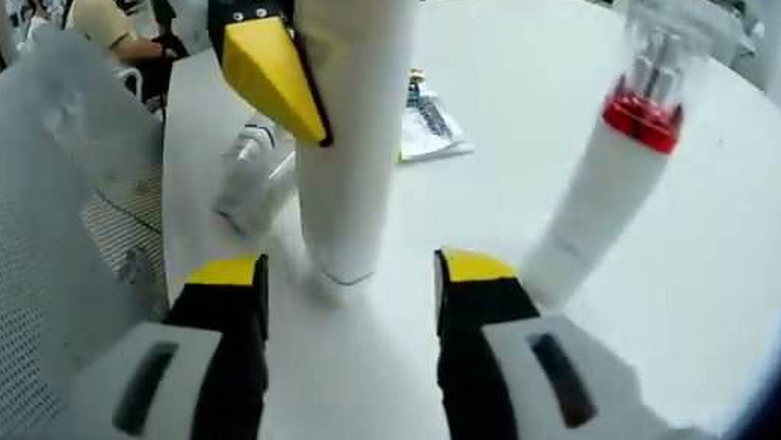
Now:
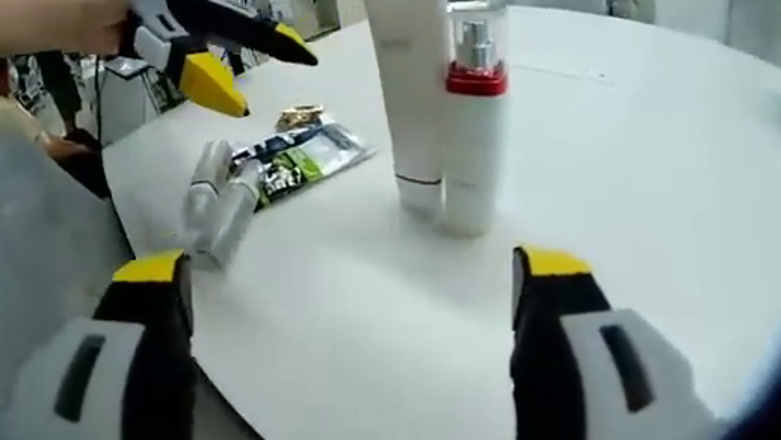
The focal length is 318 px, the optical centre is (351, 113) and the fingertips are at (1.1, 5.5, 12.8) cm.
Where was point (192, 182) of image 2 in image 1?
[247, 123]
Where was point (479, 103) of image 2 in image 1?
[635, 151]
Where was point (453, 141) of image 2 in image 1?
[588, 189]
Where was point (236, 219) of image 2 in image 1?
[277, 185]
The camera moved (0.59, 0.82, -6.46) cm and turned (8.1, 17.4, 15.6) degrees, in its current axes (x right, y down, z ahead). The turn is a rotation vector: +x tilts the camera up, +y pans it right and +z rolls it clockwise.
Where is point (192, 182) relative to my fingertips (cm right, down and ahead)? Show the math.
Match in image 1: (247, 123)
Lens distortion: too large to triangulate
Depth: about 29.4 cm
Right of the camera: about -16.4 cm
Down from the camera: about 7.1 cm
From the fingertips = (right, down, depth) - fingertips = (-16.4, 7.1, 29.4) - (1.1, 5.5, 12.8) = (-17.5, 1.6, 16.6) cm
Is that point where the fingertips would close? no
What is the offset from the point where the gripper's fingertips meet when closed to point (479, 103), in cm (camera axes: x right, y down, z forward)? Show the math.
Match in image 1: (635, 151)
Lens distortion: too large to triangulate
Depth: about 17.1 cm
Right of the camera: about 7.3 cm
Down from the camera: about -0.5 cm
From the fingertips = (right, down, depth) - fingertips = (7.3, -0.5, 17.1) - (1.1, 5.5, 12.8) = (6.2, -6.0, 4.3) cm
Is that point where the fingertips would close? no
